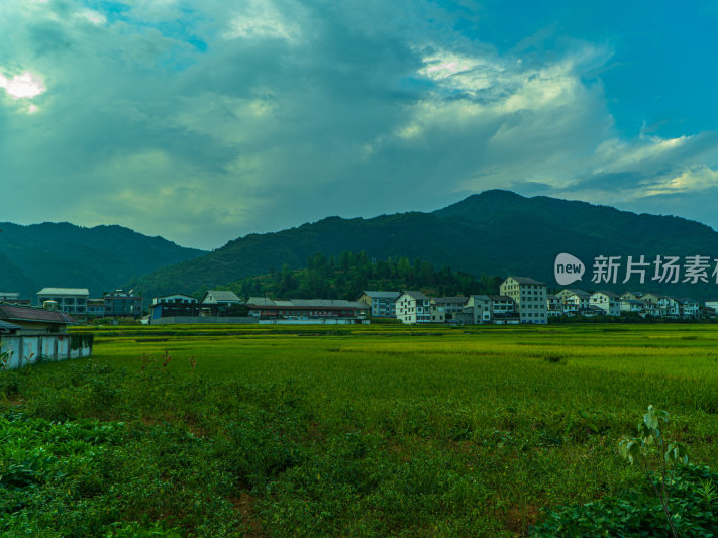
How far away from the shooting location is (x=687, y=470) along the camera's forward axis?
22.8 feet

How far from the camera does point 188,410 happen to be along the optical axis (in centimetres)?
1149

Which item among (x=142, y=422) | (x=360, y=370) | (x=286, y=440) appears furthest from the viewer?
(x=360, y=370)

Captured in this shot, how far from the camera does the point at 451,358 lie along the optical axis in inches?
985

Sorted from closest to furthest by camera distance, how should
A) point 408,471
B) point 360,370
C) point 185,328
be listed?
point 408,471 → point 360,370 → point 185,328

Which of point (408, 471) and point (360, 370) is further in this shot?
point (360, 370)

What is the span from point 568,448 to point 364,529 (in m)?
5.17

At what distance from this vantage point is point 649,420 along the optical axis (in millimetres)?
3675

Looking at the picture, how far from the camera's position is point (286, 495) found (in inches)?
251

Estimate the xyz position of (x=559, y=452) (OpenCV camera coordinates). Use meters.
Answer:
(3.78, 3.46, 8.46)

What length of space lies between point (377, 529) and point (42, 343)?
23.5 metres

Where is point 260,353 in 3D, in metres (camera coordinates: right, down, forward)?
(-6.21, 5.38, 29.09)

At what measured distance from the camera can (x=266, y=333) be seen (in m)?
54.9

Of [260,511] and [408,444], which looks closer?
[260,511]

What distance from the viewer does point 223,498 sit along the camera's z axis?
647 centimetres

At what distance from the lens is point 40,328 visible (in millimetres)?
32683

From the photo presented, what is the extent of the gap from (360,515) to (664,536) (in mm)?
3787

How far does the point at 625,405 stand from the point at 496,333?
1736 inches

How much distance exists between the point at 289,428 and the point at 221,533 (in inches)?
150

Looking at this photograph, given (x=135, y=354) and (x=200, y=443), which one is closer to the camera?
(x=200, y=443)

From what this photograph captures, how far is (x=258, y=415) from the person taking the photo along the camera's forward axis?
31.9ft

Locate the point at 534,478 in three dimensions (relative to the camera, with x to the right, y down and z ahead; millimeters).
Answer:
(2779, 3323, 7130)

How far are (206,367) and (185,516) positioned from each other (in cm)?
1618
